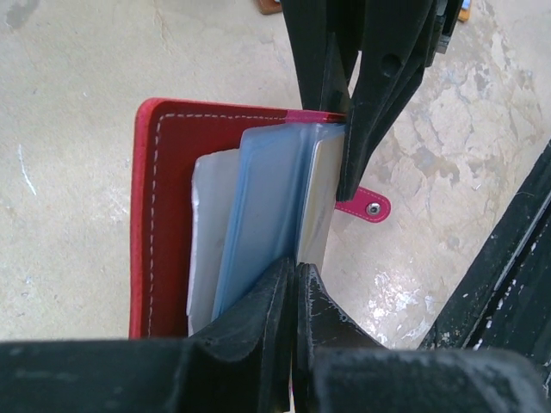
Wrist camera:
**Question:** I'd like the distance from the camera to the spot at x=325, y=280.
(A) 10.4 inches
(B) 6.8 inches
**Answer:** (A) 10.4 inches

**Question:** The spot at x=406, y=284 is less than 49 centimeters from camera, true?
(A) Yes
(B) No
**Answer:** (A) Yes

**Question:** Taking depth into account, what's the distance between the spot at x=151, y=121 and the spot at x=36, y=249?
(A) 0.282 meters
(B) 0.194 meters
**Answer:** (B) 0.194 meters

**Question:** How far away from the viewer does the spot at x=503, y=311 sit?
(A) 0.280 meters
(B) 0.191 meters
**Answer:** (A) 0.280 meters

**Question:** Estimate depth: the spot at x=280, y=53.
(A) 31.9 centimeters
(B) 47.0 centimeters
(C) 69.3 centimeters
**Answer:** (A) 31.9 centimeters

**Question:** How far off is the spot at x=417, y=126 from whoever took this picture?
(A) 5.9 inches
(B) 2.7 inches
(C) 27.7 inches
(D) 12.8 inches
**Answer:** (D) 12.8 inches

